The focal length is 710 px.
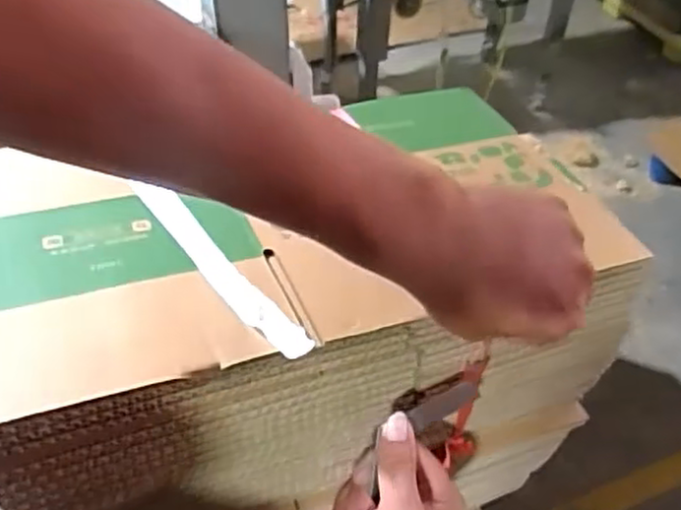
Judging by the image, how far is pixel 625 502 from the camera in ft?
4.742

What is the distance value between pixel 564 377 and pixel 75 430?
13.57 inches

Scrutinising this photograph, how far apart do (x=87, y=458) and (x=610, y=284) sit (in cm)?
34.8

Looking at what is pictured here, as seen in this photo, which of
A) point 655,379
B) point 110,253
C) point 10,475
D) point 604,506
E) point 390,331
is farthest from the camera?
point 655,379

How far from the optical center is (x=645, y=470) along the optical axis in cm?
150.1

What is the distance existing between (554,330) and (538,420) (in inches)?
8.52

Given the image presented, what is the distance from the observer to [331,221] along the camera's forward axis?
12.81 inches

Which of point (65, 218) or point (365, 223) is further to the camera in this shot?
point (65, 218)

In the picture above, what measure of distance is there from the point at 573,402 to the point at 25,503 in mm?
402

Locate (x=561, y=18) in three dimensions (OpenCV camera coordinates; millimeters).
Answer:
(828, -877, 2693)

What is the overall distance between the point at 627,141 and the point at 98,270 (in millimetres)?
2361

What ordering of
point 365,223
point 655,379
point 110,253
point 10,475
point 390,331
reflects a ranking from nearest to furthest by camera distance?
point 365,223 → point 10,475 → point 390,331 → point 110,253 → point 655,379

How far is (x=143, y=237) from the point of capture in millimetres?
486

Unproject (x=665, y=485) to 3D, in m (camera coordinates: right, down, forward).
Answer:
(0.717, 0.508, 1.481)

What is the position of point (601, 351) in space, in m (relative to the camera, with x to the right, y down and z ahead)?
(0.199, 0.074, 0.525)

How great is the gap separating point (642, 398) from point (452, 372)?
1389 mm

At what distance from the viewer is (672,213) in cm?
214.4

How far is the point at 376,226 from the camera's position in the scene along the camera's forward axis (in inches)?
12.86

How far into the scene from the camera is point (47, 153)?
307 millimetres

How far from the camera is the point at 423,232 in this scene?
1.084 feet

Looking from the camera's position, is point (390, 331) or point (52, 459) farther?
point (390, 331)

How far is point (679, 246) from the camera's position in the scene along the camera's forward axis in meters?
2.081

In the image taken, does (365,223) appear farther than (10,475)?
No
